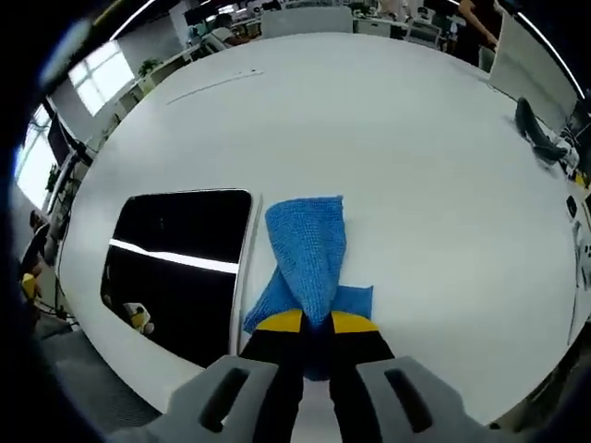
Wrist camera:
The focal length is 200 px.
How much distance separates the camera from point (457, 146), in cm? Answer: Estimated at 18.1 cm.
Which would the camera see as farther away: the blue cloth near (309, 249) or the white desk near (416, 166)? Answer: The white desk is further away.
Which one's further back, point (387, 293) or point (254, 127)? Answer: Point (254, 127) is further away.
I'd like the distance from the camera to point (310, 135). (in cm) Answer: About 19.9 cm from the camera.
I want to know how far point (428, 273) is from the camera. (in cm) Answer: About 12.7 cm from the camera.
